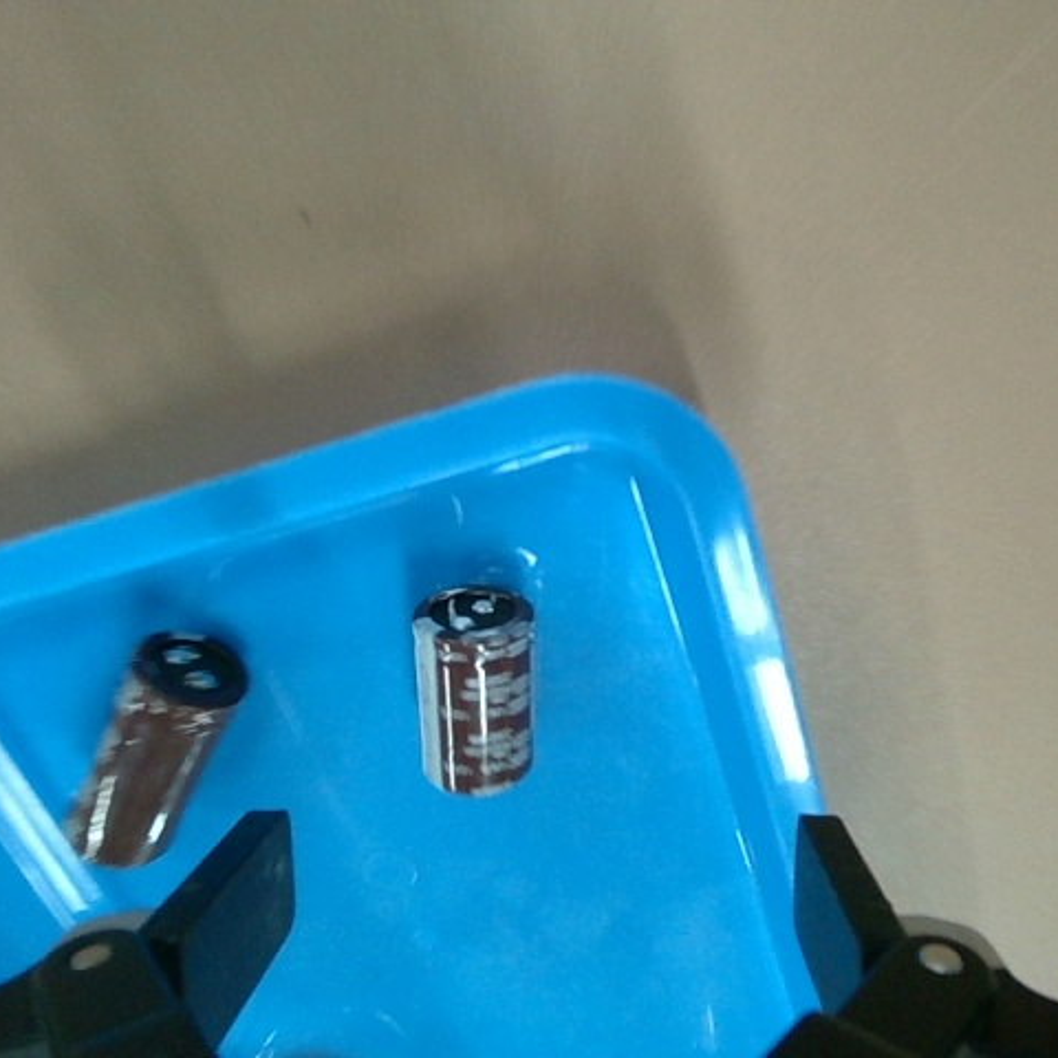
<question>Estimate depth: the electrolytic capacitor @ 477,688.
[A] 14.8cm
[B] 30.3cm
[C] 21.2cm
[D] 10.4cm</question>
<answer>[C] 21.2cm</answer>
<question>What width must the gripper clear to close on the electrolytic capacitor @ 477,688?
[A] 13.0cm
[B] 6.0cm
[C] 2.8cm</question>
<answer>[C] 2.8cm</answer>
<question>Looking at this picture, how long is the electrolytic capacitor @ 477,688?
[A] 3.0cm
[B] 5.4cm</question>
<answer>[B] 5.4cm</answer>
